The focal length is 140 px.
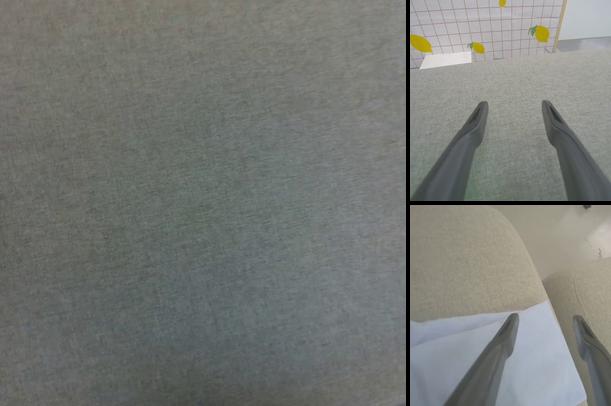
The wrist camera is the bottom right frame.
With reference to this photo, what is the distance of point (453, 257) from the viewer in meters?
0.223

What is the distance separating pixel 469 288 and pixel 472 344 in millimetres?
79

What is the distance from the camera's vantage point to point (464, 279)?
215 millimetres

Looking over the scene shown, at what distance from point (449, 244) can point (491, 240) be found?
6.9 centimetres

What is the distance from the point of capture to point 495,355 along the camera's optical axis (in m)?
0.079

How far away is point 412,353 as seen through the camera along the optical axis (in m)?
0.168

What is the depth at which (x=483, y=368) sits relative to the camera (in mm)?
70

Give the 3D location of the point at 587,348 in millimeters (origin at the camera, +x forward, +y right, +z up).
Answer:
(75, 46, -26)

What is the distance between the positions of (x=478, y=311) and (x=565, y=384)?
177 millimetres

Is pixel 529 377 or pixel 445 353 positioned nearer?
pixel 445 353

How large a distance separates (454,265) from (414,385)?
153 mm

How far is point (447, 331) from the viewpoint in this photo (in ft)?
0.603

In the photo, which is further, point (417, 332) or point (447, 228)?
point (447, 228)

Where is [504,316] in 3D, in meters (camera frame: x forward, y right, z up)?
(0.209, -0.008, -0.016)

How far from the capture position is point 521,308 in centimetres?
22.8

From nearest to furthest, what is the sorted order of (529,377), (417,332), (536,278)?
(417,332) → (529,377) → (536,278)

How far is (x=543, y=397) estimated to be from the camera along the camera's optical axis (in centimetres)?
19.8

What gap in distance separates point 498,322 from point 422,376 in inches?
3.92

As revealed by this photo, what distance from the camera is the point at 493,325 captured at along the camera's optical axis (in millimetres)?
202

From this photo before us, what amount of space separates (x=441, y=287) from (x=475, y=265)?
5.9 centimetres

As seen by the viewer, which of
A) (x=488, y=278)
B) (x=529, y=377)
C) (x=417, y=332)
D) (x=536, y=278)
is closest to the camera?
(x=417, y=332)

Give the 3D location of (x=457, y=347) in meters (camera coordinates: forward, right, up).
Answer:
(0.181, -0.062, -0.051)
